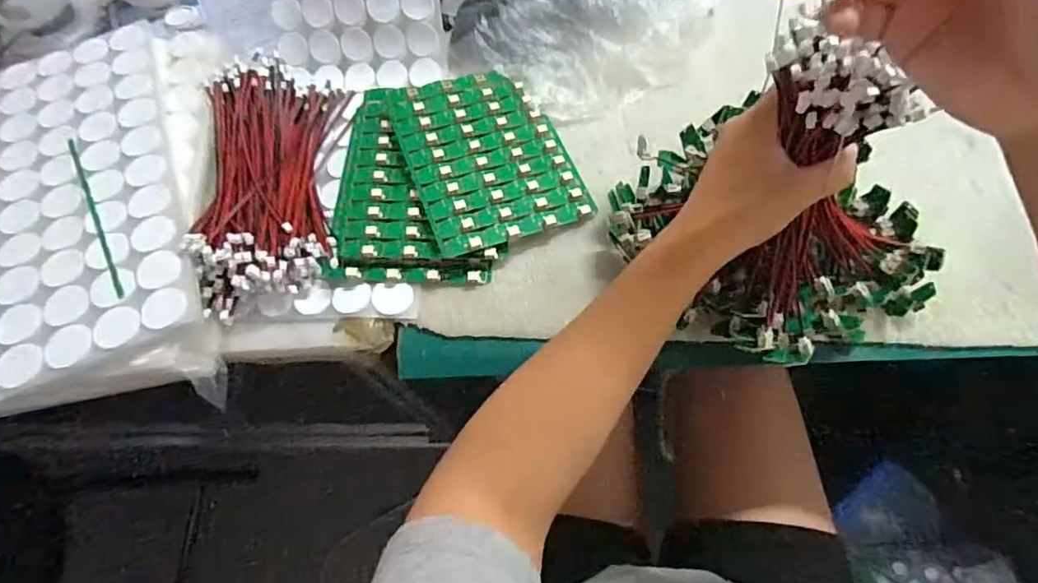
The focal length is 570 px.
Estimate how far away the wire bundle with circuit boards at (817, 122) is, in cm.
33.2
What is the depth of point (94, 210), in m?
0.415
